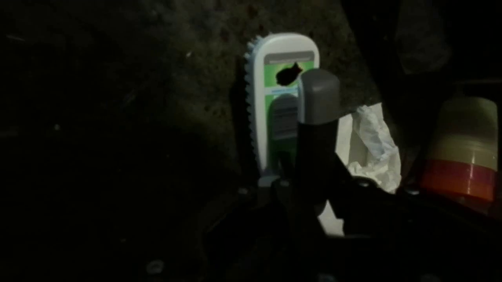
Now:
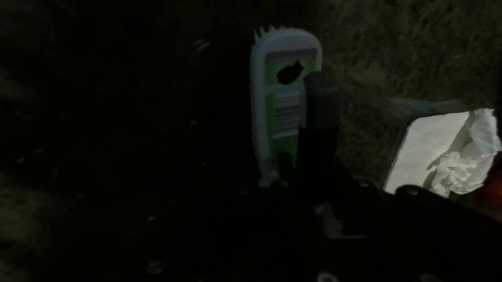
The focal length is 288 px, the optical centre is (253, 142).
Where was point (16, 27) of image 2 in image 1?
out of view
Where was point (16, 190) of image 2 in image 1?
out of view
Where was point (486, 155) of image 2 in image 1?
[384, 156]
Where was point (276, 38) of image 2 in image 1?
moved
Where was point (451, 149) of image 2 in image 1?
[350, 159]
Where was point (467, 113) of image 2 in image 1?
[350, 116]
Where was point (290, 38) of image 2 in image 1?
moved
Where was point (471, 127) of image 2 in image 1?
[359, 129]
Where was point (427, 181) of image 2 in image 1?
hidden
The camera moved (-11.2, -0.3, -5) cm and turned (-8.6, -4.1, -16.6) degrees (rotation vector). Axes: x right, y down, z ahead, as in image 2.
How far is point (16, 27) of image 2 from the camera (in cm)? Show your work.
Same point in image 1: out of view, so can't triangulate
Estimated depth: about 11.5 cm
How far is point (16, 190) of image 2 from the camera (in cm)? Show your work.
Same point in image 1: out of view, so can't triangulate
Estimated depth: about 14.5 cm
